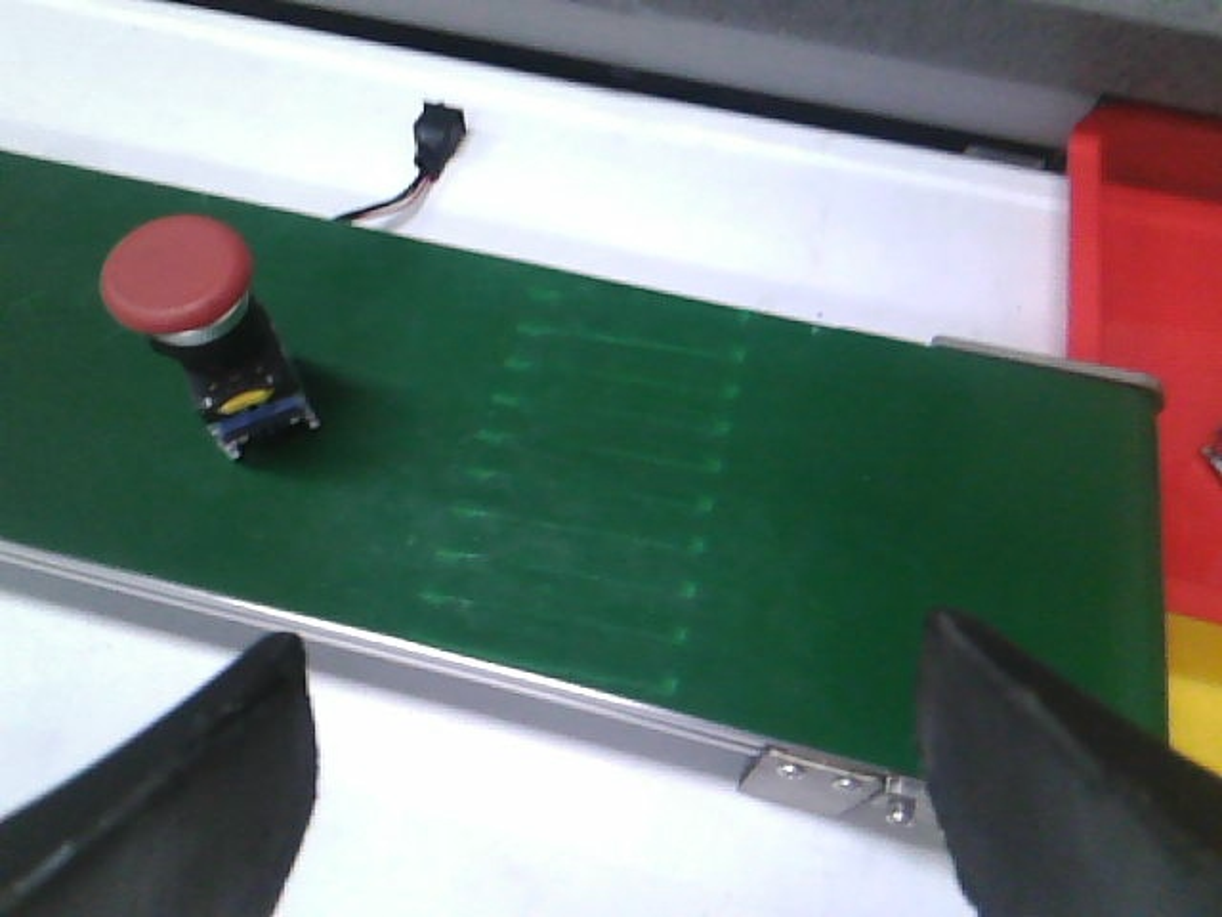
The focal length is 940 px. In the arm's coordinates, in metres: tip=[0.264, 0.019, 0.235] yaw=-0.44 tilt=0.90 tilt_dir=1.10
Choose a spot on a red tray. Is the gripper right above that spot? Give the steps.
Red tray: pixel (1142, 163)
Where the gripper would land: (612, 886)
Gap right in the picture ≈ 0.253 m
Gap up in the picture ≈ 0.300 m
Picture right, in the arm's axes = (cos(yaw), sin(yaw)) = (cos(-0.44), sin(-0.44)) = (0.905, -0.426)
Picture up, in the arm's axes = (-sin(yaw), cos(yaw)) = (0.426, 0.905)
Move = gap right × picture right + gap up × picture up = 0.253 × (0.905, -0.426) + 0.300 × (0.426, 0.905) = (0.357, 0.164) m
Goal = tip + move = (0.264, 0.019) + (0.357, 0.164) = (0.621, 0.183) m
Length of the move = √(0.357² + 0.164²) = 0.393 m
Lined up (within 0.02 m)? 0.393 ≥ 0.02, so no
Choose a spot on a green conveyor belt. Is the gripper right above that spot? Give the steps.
Green conveyor belt: pixel (680, 505)
Where the gripper would land: (612, 886)
Gap right in the picture ≈ 0.022 m
Gap up in the picture ≈ 0.100 m
Picture right, in the arm's axes = (cos(yaw), sin(yaw)) = (cos(-0.44), sin(-0.44)) = (0.905, -0.426)
Picture up, in the arm's axes = (-sin(yaw), cos(yaw)) = (0.426, 0.905)
Move = gap right × picture right + gap up × picture up = 0.022 × (0.905, -0.426) + 0.100 × (0.426, 0.905) = (0.063, 0.081) m
Goal = tip + move = (0.264, 0.019) + (0.063, 0.081) = (0.327, 0.100) m
Length of the move = √(0.063² + 0.081²) = 0.103 m
Lined up (within 0.02 m)? 0.103 ≥ 0.02, so no
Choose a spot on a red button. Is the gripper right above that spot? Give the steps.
Red button: pixel (180, 268)
Where the gripper would land: (612, 886)
Gap right in the picture ≈ -0.112 m
Gap up in the picture ≈ 0.134 m
Picture right, in the arm's axes = (cos(yaw), sin(yaw)) = (cos(-0.44), sin(-0.44)) = (0.905, -0.426)
Picture up, in the arm's axes = (-sin(yaw), cos(yaw)) = (0.426, 0.905)
Move = gap right × picture right + gap up × picture up = -0.112 × (0.905, -0.426) + 0.134 × (0.426, 0.905) = (-0.044, 0.169) m
Goal = tip + move = (0.264, 0.019) + (-0.044, 0.169) = (0.220, 0.188) m
Length of the move = √((-0.044)² + 0.169²) = 0.175 m
Lined up (within 0.02 m)? 0.175 ≥ 0.02, so no
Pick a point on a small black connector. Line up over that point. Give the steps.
Small black connector: pixel (440, 128)
Where the gripper would land: (612, 886)
Gap right in the picture ≈ -0.077 m
Gap up in the picture ≈ 0.331 m
Picture right, in the arm's axes = (cos(yaw), sin(yaw)) = (cos(-0.44), sin(-0.44)) = (0.905, -0.426)
Picture up, in the arm's axes = (-sin(yaw), cos(yaw)) = (0.426, 0.905)
Move = gap right × picture right + gap up × picture up = -0.077 × (0.905, -0.426) + 0.331 × (0.426, 0.905) = (0.071, 0.332) m
Goal = tip + move = (0.264, 0.019) + (0.071, 0.332) = (0.335, 0.351) m
Length of the move = √(0.071² + 0.332²) = 0.340 m
Lined up to begin with (within 0.02 m)? 0.340 ≥ 0.02, so no
